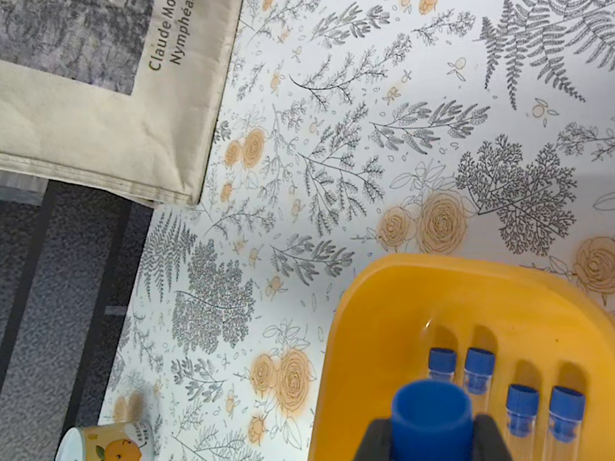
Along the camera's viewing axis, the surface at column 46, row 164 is 55.3 cm out.
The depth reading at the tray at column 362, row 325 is 27.0 cm.
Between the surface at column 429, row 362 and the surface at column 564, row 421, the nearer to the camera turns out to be the surface at column 564, row 421.
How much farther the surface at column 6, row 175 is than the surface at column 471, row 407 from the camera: 57.5 cm.
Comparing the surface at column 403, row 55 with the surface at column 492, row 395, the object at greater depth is the surface at column 403, row 55.
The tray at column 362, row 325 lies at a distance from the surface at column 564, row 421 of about 11.1 cm.
